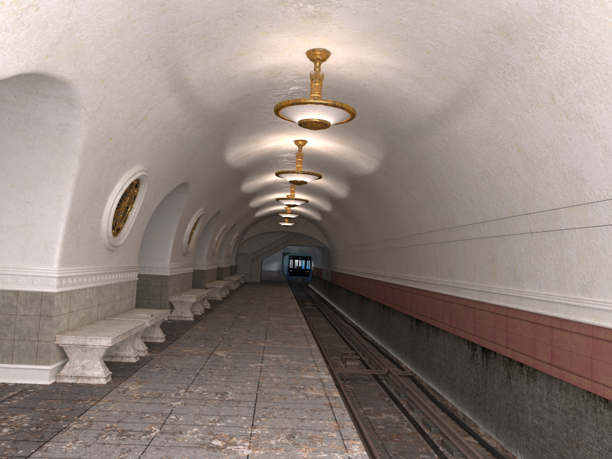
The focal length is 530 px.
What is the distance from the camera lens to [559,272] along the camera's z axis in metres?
6.00

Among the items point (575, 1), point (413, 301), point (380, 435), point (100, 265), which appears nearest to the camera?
point (575, 1)

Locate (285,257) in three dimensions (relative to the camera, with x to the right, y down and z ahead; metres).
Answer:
(-2.03, 2.87, 53.67)

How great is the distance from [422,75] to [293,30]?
1645mm

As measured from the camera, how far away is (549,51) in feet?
14.9

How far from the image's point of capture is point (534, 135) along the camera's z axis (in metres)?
5.62

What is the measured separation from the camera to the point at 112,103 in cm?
538

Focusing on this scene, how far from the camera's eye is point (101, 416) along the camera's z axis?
463 cm

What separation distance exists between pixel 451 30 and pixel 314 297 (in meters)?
30.2

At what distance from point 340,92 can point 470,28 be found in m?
3.09

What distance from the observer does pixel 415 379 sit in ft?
37.2

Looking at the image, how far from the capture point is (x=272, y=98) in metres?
8.21

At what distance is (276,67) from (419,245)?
6.10 metres

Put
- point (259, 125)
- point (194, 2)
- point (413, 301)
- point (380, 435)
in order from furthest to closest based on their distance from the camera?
point (413, 301) → point (259, 125) → point (380, 435) → point (194, 2)

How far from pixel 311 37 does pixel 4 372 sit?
16.3ft

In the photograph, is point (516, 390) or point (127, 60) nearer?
point (127, 60)

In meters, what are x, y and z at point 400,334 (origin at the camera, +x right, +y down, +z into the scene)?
(2.47, 2.75, 13.89)

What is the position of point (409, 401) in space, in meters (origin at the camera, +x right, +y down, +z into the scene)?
(1.84, 3.07, 9.42)

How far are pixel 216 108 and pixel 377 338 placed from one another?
36.4ft

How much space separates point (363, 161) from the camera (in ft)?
37.9

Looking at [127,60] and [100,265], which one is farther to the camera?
[100,265]

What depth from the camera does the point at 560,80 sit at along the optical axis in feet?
15.5

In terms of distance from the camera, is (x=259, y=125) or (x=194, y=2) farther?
(x=259, y=125)
